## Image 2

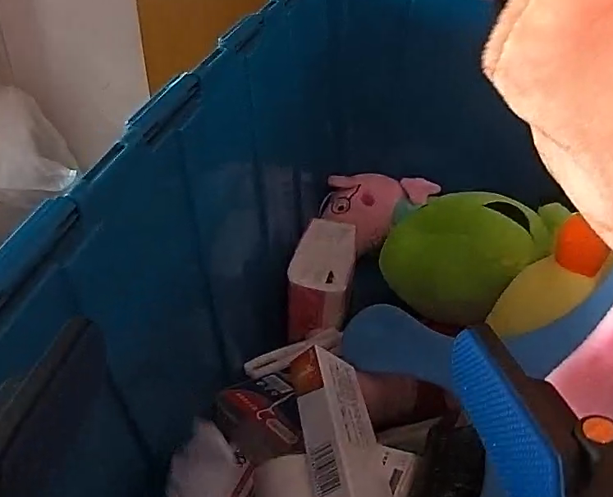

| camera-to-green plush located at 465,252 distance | 225 mm |
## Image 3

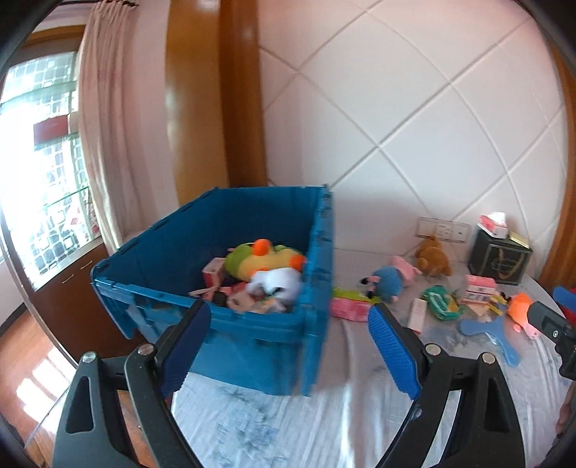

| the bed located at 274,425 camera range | 319 mm |
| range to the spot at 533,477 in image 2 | 74 mm |
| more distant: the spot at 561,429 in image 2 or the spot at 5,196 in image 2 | the spot at 5,196 in image 2 |
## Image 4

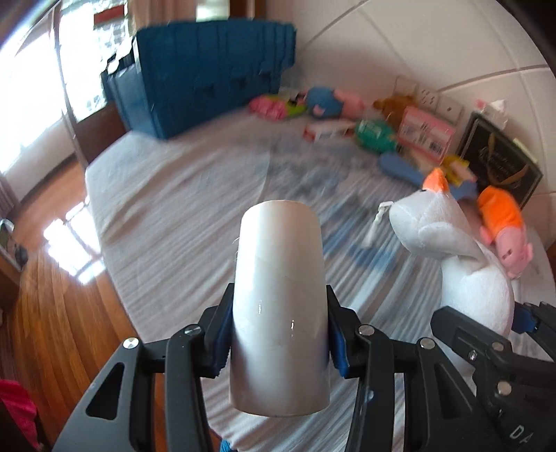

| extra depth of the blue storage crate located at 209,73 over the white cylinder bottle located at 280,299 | 302 mm |
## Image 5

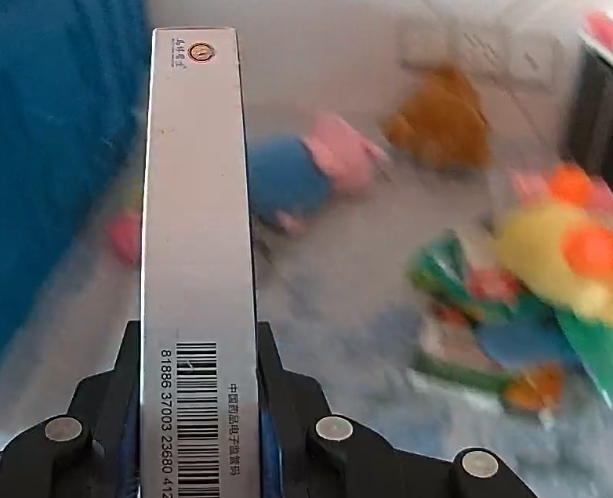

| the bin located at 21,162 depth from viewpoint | 326 mm |
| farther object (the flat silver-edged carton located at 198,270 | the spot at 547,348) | the spot at 547,348 |
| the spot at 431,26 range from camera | 658 mm |
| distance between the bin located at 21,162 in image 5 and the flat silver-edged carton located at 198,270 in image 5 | 306 mm |
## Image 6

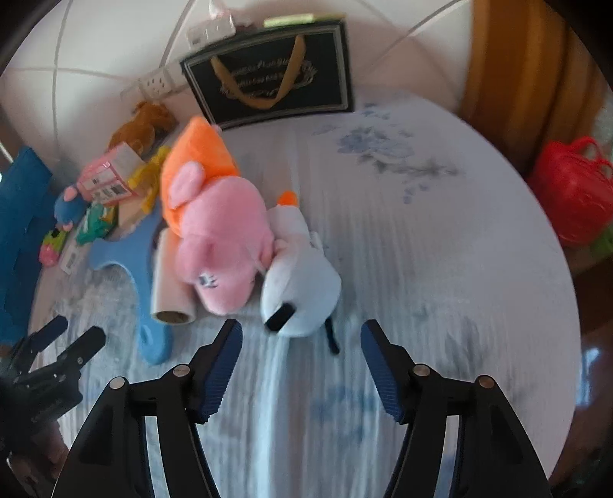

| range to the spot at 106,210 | 339 mm |
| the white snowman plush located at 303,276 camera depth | 162 mm |
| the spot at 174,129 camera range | 467 mm |
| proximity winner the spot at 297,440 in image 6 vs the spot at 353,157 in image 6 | the spot at 297,440 in image 6 |
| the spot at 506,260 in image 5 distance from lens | 387 mm |
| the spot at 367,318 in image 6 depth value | 193 mm |
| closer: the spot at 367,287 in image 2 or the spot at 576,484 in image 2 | the spot at 576,484 in image 2 |
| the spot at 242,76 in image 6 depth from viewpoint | 287 mm |
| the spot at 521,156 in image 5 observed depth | 687 mm |
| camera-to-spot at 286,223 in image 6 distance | 198 mm |
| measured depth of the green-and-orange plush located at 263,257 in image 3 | 489 mm |
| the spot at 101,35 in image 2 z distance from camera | 795 mm |
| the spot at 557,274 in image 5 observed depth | 337 mm |
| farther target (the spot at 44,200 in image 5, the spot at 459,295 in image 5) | the spot at 459,295 in image 5 |
